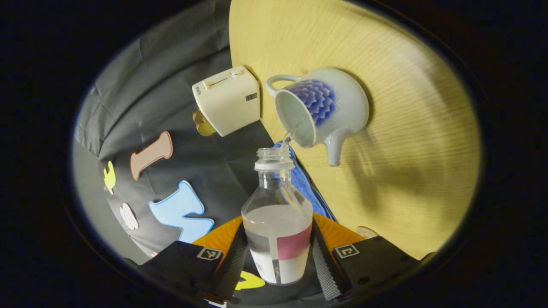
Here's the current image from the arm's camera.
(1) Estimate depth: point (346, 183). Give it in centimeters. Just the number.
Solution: 20.9
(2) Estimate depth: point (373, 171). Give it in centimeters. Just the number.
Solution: 13.8
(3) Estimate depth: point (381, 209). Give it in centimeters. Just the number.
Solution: 14.5
